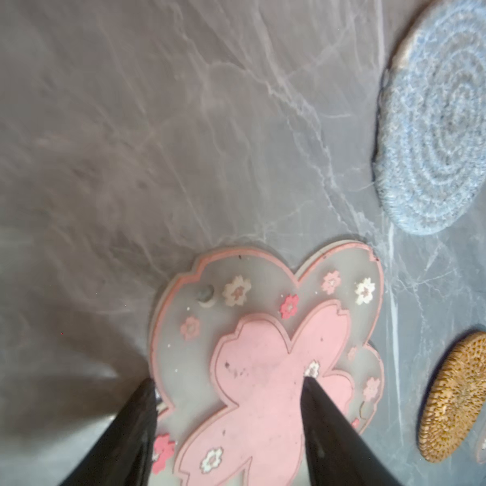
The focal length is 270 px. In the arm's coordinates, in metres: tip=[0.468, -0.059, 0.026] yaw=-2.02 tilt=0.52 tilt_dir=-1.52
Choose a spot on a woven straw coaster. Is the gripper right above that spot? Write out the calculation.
Woven straw coaster: pixel (463, 378)
Where the gripper would land: (210, 370)
Offset right in the image ≈ 0.214 m
Offset up in the image ≈ -0.079 m
Image right, in the arm's axes = (cos(yaw), sin(yaw)) = (cos(-2.02), sin(-2.02)) = (-0.434, -0.901)
Image up, in the arm's axes = (-sin(yaw), cos(yaw)) = (0.901, -0.434)
Move = offset right * image right + offset up * image up = 0.214 * (-0.434, -0.901) + (-0.079) * (0.901, -0.434) = (-0.164, -0.159) m
Goal = tip + move = (0.468, -0.059) + (-0.164, -0.159) = (0.304, -0.218) m
Length of the move = sqrt((-0.164)^2 + (-0.159)^2) = 0.228 m
Lined up (within 0.02 m)? 0.228 >= 0.02, so no
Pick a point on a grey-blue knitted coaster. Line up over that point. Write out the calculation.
Grey-blue knitted coaster: pixel (445, 92)
Where the gripper would land: (210, 370)
Offset right in the image ≈ 0.121 m
Offset up in the image ≈ 0.105 m
Image right, in the arm's axes = (cos(yaw), sin(yaw)) = (cos(-2.02), sin(-2.02)) = (-0.434, -0.901)
Image up, in the arm's axes = (-sin(yaw), cos(yaw)) = (0.901, -0.434)
Move = offset right * image right + offset up * image up = 0.121 * (-0.434, -0.901) + 0.105 * (0.901, -0.434) = (0.042, -0.155) m
Goal = tip + move = (0.468, -0.059) + (0.042, -0.155) = (0.510, -0.214) m
Length of the move = sqrt(0.042^2 + (-0.155)^2) = 0.161 m
Lined up before the move (within 0.02 m)? 0.161 >= 0.02, so no
